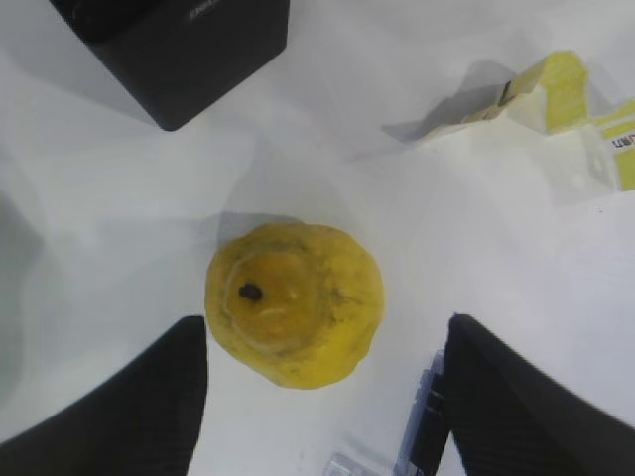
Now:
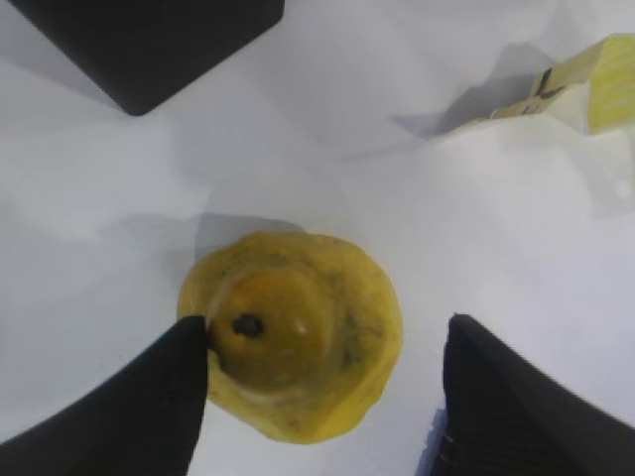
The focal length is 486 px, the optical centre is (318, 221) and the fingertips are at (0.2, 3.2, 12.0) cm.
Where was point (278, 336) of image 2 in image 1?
[274, 300]
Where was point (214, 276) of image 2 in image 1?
[231, 259]
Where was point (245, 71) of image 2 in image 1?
[256, 92]
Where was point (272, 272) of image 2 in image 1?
[272, 253]
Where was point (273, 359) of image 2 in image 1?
[271, 318]
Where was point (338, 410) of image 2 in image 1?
[330, 361]
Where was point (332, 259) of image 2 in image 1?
[324, 244]
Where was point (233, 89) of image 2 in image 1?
[247, 107]
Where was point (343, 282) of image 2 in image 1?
[331, 261]
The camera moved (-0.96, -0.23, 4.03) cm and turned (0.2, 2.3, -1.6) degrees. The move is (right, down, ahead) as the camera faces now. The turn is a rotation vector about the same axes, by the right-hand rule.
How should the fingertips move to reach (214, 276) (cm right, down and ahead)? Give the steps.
Match in image 1: (231, 259)
Lens distortion: small
With the camera's turn undone = (231, 259) rotated by (-0.2, -2.3, 1.6) degrees = (210, 258)
Disparity in y = 258 − 276 = -18 px
Pixels from centre = 258 − 221 = 37 px
Depth = (focal length × move down − pixels from centre × move ahead) / disparity = (486 × (-0.23) − 37 × 4.03) / (-18) = (-111.78 − 149.11) / (-18) = -260.89 / (-18) = 14.5 cm
Right of the camera = (x − centre x) × depth / focal length = (214 − 318) × 14.5 / 486 = -3.1 cm
Down from the camera = (y − centre y) × depth / focal length = (276 − 221) × 14.5 / 486 = 1.6 cm
Offset = (right, down, depth) − fingertips = (-3.1, 1.6, 14.5) − (0.2, 3.2, 12.0) = (-3.3, -1.6, 2.5) cm
Between the fingers? no
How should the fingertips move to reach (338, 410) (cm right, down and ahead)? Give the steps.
Match in image 1: (330, 361)
Lens distortion: small
With the camera's turn undone = (330, 361) rotated by (-0.2, -2.3, 1.6) degrees = (307, 363)
Disparity in y = 363 − 410 = -47 px
Pixels from centre = 363 − 221 = 142 px
Depth = (focal length × move down − pixels from centre × move ahead) / disparity = (486 × (-0.23) − 142 × 4.03) / (-47) = (-111.78 − 572.26) / (-47) = -684.04 / (-47) = 14.6 cm
Right of the camera = (x − centre x) × depth / focal length = (338 − 318) × 14.6 / 486 = 0.6 cm
Down from the camera = (y − centre y) × depth / focal length = (410 − 221) × 14.6 / 486 = 5.7 cm
Offset = (right, down, depth) − fingertips = (0.6, 5.7, 14.6) − (0.2, 3.2, 12.0) = (0.4, 2.5, 2.6) cm
Between the fingers? no
